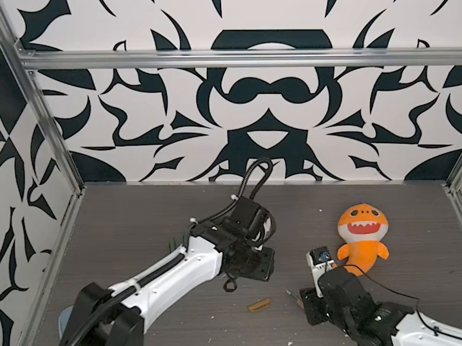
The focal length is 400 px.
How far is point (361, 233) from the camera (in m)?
1.019
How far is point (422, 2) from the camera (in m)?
0.886
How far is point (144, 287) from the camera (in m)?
0.517
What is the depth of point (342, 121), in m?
1.125
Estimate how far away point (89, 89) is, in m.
1.051
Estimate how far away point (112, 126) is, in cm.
113.3
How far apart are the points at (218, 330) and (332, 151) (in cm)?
63.9
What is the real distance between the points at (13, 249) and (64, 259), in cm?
13.9
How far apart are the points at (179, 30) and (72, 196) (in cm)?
65.1
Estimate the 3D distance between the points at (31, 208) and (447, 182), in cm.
125.0
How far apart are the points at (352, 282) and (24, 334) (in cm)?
80.7
